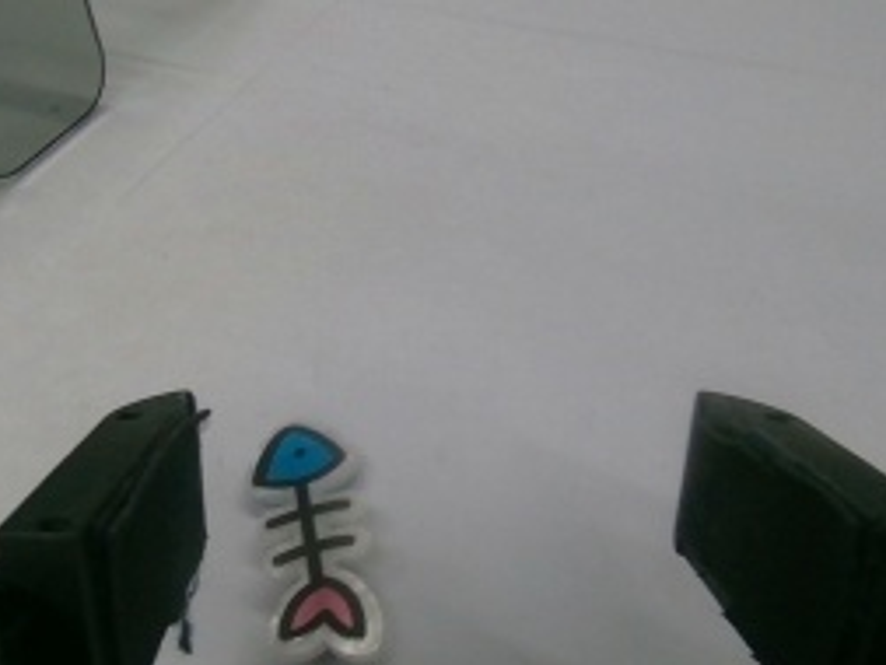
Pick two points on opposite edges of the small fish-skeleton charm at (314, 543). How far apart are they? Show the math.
True size ≈ 1.8 cm
Endpoints: (268, 549), (369, 537)
Apparent size = √((369 - 268)² + (549 - 537)²) = 102 px
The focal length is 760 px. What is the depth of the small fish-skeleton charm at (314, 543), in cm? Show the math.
Depth = focal length · true size / apparent size = 760 · 1.8 / 102 = 13.4 cm
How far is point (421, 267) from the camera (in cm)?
18.3
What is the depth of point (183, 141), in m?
0.221
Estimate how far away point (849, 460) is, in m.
0.078
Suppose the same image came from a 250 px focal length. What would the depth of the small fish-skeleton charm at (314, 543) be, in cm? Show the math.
Depth = focal length · true size / apparent size = 250 · 1.8 / 102 = 4.4 cm
